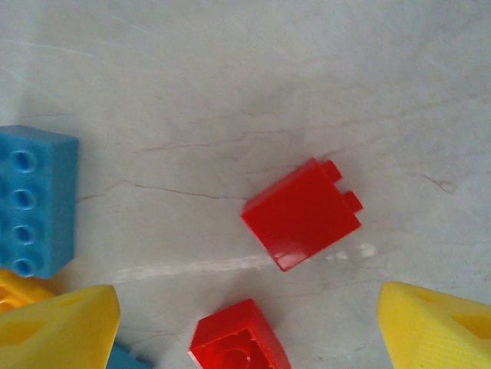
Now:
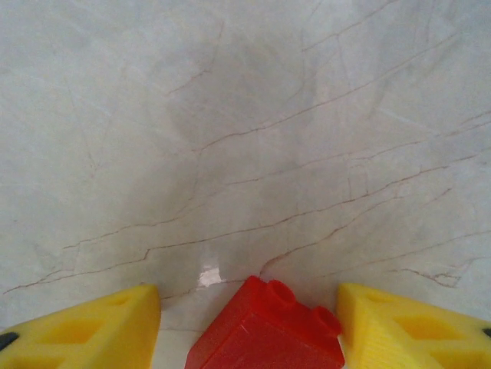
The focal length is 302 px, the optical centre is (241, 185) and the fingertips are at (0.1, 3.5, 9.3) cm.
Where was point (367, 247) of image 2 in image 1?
[398, 153]
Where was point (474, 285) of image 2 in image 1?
[467, 194]
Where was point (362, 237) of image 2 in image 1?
[394, 145]
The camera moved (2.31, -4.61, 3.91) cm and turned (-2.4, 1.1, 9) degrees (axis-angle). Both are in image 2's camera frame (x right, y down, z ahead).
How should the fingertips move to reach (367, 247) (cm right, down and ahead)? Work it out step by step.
Same point in image 1: (398, 153)
Lens distortion: small
Corrected for the turn = (398, 153) rotated by (2.4, -1.1, -9) degrees = (384, 117)
Parallax in y = 117 - 247 = -130 px
Pixels from centre = 117 - 185 = -68 px
Depth = (focal length × move down - pixels from centre × move ahead) / parallax = (302 × (-4.61) - (-68) × 3.91) / (-130) = (-1392.22 - (-265.88)) / (-130) = -1126.34 / (-130) = 8.7 cm
Right of the camera = (x - centre x) × depth / focal length = (367 - 241) × 8.7 / 302 = 3.6 cm
Down from the camera = (y - centre y) × depth / focal length = (247 - 185) × 8.7 / 302 = 1.8 cm
Offset = (right, down, depth) - fingertips = (3.6, 1.8, 8.7) - (0.1, 3.5, 9.3) = (3.5, -1.7, -0.6) cm
Is that point where the fingertips would close? maybe
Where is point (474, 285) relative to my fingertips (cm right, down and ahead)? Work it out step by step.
Same point in image 1: (467, 194)
Lens distortion: small
Corrected for the turn = (467, 194) rotated by (2.4, -1.1, -9) degrees = (456, 147)
Parallax in y = 147 - 285 = -138 px
Pixels from centre = 147 - 185 = -38 px
Depth = (focal length × move down - pixels from centre × move ahead) / parallax = (302 × (-4.61) - (-38) × 3.91) / (-138) = (-1392.22 - (-148.58)) / (-138) = -1243.64 / (-138) = 9.0 cm
Right of the camera = (x - centre x) × depth / focal length = (474 - 241) × 9.0 / 302 = 6.9 cm
Down from the camera = (y - centre y) × depth / focal length = (285 - 185) × 9.0 / 302 = 3.0 cm
Offset = (right, down, depth) - fingertips = (6.9, 3.0, 9.0) - (0.1, 3.5, 9.3) = (6.8, -0.5, -0.3) cm
Is that point where the fingertips would close? no
